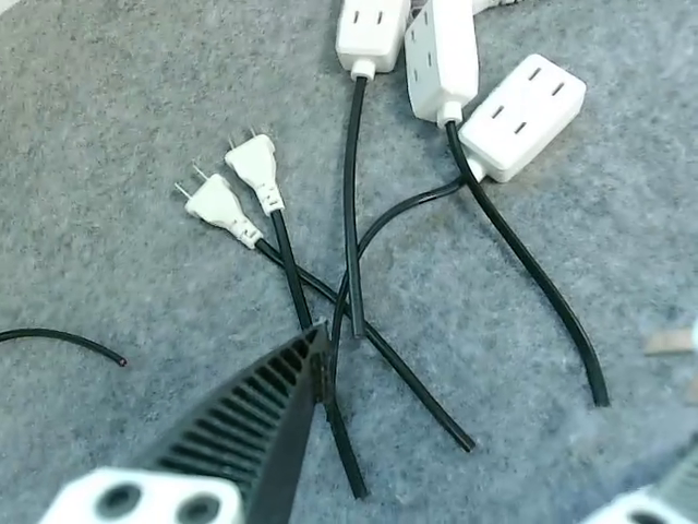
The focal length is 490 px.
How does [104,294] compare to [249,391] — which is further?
[104,294]

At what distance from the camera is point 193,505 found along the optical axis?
0.247 feet

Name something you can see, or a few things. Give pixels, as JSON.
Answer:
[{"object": "crossed black cables", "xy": [354, 317]}]

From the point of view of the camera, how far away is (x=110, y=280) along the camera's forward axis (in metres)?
0.213

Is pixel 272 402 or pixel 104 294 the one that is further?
pixel 104 294

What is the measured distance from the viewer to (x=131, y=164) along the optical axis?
8.75 inches

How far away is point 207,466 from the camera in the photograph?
0.280 ft

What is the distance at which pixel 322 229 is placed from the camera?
0.197m

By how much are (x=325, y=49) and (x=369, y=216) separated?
0.078 m

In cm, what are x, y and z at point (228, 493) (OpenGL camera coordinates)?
(-1.7, -3.7, -7.7)

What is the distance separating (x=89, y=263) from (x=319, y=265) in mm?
103

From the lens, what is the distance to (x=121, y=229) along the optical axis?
0.217 m

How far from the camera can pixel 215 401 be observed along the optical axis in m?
0.098

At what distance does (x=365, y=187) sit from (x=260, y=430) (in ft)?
0.393

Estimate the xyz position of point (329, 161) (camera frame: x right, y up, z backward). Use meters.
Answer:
(-0.003, 0.039, -0.202)

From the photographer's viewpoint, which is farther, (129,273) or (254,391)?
(129,273)

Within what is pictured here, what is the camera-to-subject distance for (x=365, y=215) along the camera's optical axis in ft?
0.631
